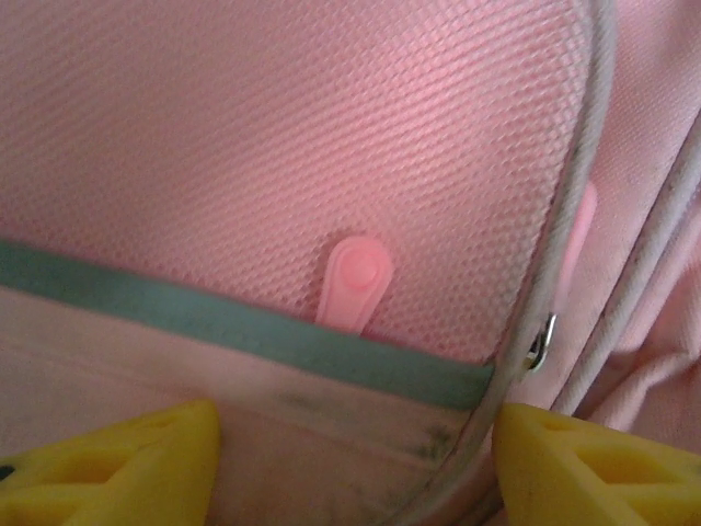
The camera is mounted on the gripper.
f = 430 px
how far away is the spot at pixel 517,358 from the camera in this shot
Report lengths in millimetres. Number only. 87
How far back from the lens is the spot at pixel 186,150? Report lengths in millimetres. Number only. 85
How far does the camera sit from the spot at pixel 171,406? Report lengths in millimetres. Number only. 91
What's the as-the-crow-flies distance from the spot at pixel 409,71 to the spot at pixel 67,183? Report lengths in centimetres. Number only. 7
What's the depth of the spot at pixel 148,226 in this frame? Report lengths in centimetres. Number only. 9
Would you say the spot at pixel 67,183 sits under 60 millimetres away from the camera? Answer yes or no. no
